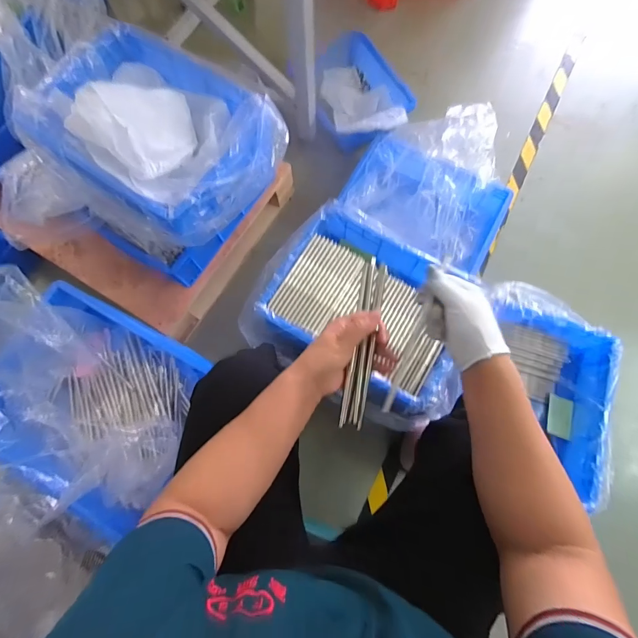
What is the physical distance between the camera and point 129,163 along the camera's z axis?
632mm

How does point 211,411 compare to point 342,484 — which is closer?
point 211,411

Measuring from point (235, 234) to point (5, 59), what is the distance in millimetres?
628

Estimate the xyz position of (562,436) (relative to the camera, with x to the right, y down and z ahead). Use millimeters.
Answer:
(572, 277, 824)

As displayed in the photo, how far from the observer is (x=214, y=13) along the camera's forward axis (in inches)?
35.65

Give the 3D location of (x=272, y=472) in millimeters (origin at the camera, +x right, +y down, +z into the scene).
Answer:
(-55, 181, 412)

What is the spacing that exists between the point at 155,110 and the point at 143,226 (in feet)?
0.735

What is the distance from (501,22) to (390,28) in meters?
0.958

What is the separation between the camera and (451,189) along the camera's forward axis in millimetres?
904

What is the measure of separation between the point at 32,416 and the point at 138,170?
0.467 m

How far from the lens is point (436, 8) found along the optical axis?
4.292ft

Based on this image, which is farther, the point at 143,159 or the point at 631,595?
the point at 631,595

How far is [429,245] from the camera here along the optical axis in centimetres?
90.7

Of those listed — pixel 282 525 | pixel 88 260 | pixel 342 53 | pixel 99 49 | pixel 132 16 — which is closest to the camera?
pixel 282 525

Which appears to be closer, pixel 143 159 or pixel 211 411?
pixel 211 411

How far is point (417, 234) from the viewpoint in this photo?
905 mm

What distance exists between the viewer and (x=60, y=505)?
1.771 ft

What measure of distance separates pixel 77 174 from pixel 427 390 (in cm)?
82.1

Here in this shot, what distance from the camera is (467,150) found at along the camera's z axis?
91.6 centimetres

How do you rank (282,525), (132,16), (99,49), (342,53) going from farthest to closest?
(132,16)
(342,53)
(99,49)
(282,525)

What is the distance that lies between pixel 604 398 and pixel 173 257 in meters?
1.023

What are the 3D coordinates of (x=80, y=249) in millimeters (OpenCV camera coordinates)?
(-628, -183, 924)

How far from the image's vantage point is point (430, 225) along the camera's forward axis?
2.959ft
